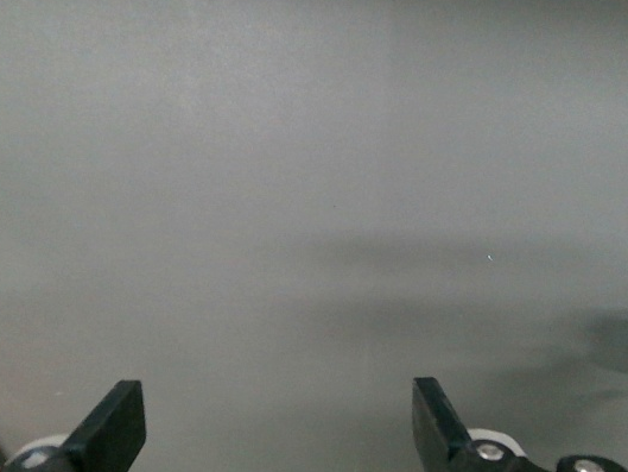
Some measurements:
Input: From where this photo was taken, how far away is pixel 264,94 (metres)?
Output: Depth: 0.492 m.
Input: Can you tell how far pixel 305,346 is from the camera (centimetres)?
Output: Roughly 55.8 cm from the viewpoint.
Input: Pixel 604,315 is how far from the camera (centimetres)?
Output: The depth is 55.8 cm.
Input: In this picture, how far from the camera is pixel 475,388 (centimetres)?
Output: Roughly 57.6 cm.
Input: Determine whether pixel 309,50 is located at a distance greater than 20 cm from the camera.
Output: yes
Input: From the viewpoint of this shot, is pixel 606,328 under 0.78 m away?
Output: yes
